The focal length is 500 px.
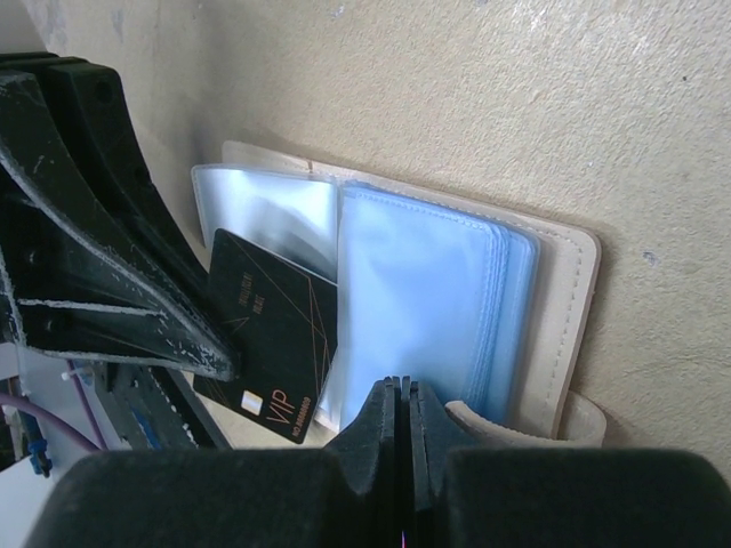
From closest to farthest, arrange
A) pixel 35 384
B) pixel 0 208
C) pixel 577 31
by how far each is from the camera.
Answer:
1. pixel 577 31
2. pixel 0 208
3. pixel 35 384

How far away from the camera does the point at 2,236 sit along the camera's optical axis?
177 mm

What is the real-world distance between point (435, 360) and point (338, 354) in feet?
0.154

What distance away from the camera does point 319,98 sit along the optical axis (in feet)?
0.557

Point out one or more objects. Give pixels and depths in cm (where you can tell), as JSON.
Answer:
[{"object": "clear sleeve", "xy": [266, 211]}, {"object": "black credit card", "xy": [266, 331], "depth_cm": 19.0}]

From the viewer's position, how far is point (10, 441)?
1.543 meters

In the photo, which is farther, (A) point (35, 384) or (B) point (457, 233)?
(A) point (35, 384)

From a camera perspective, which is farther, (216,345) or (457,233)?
(216,345)

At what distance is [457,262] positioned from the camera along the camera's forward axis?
129mm

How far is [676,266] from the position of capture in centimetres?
9.6

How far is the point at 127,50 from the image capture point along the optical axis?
11.18 inches

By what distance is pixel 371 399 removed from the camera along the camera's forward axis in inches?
4.71

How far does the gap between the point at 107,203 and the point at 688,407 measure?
198mm

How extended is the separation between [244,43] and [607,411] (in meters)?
0.181

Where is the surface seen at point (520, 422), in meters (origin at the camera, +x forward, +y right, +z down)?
(0.127, 0.041, 0.039)

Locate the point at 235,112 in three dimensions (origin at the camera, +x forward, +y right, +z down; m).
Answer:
(0.211, -0.053, -0.067)

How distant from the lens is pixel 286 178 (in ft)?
0.589

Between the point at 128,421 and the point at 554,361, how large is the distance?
1.314ft
